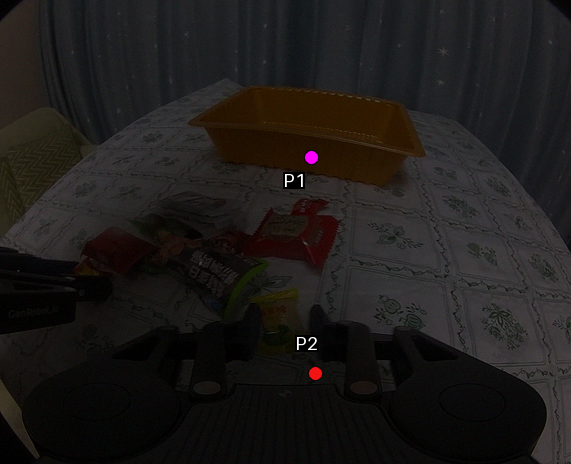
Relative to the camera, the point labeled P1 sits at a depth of 11.5 inches.
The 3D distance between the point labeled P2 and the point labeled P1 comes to 9.1 inches.
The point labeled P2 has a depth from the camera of 5.6 inches.
